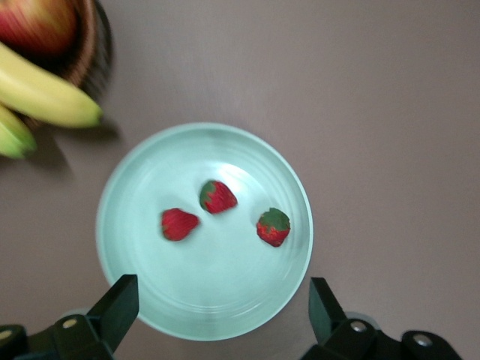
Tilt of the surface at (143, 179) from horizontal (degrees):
27
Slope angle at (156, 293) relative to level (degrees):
22
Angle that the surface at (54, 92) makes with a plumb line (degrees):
64
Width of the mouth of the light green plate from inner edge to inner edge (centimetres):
19
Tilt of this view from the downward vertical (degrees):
3
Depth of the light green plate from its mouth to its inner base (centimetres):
2
